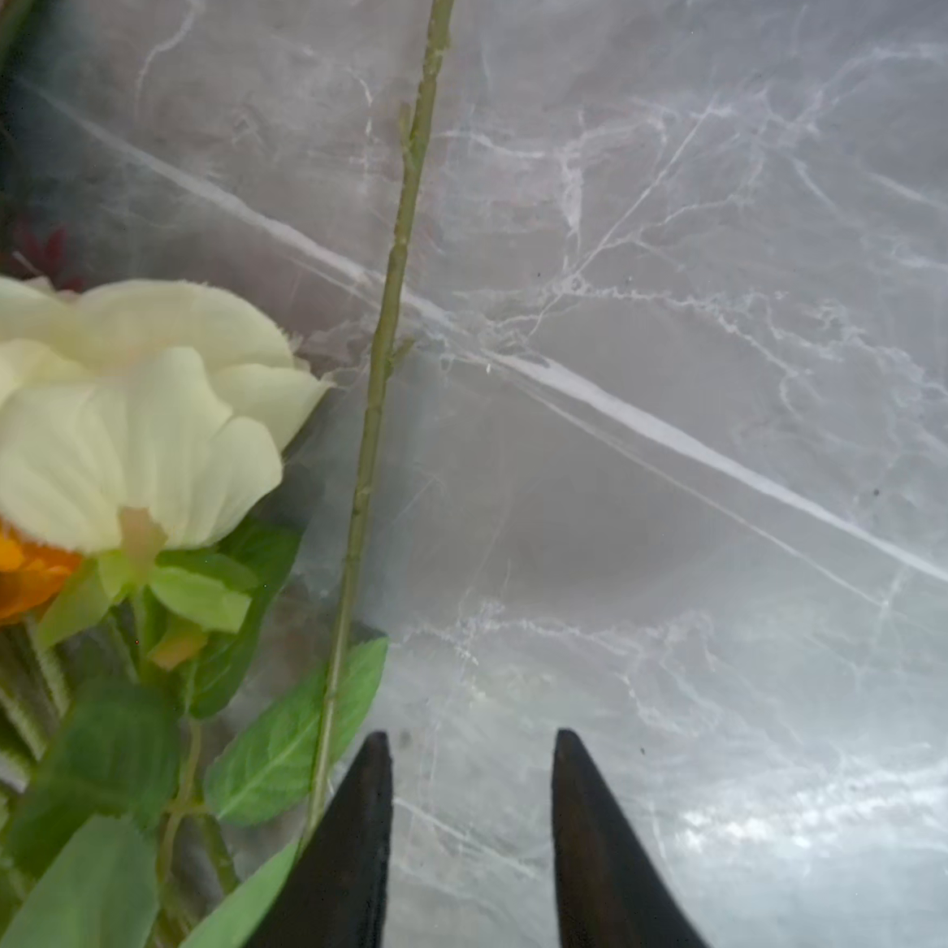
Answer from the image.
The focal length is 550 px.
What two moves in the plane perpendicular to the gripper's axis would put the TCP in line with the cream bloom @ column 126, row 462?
It's 6.7 centimetres to the left and 3.9 centimetres up.
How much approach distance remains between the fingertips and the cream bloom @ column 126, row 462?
About 3.0 centimetres, forward only.
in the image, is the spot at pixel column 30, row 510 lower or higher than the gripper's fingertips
In the image, the spot at pixel column 30, row 510 appears higher than the gripper's fingertips.
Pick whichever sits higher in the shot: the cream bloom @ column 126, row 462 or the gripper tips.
The cream bloom @ column 126, row 462 is higher in the shot.
